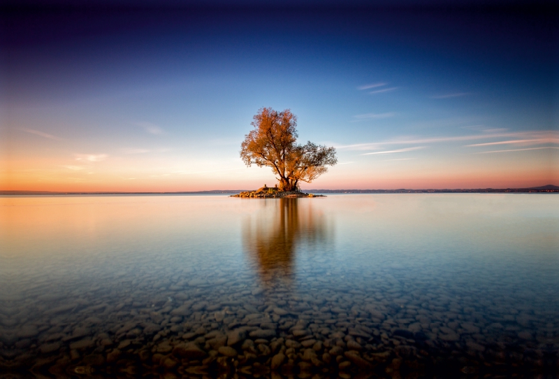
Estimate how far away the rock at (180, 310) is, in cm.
335.0
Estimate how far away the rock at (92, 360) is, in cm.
248.4
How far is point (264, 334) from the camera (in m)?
2.814
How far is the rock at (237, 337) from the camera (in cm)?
276.4
